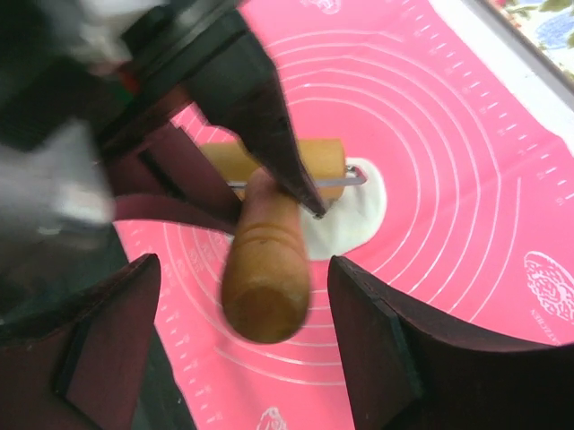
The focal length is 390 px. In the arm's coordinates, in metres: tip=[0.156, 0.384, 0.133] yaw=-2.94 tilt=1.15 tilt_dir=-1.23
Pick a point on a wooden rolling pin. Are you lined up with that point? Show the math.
Wooden rolling pin: pixel (322, 151)
Where the gripper would land if lowered vertically: (243, 262)
Gap right in the picture: about 0.023 m
Gap up in the picture: about 0.075 m
Picture right, in the arm's axes = (cos(yaw), sin(yaw)) = (cos(-2.94), sin(-2.94)) = (-0.980, -0.200)
Picture up, in the arm's axes = (-sin(yaw), cos(yaw)) = (0.200, -0.980)
Move = gap right * picture right + gap up * picture up = 0.023 * (-0.980, -0.200) + 0.075 * (0.200, -0.980) = (-0.008, -0.078) m
Goal = tip + move = (0.156, 0.384) + (-0.008, -0.078) = (0.148, 0.306) m
Length of the move = sqrt((-0.008)^2 + (-0.078)^2) = 0.078 m
Lined up (within 0.02 m)? 0.078 >= 0.02, so no
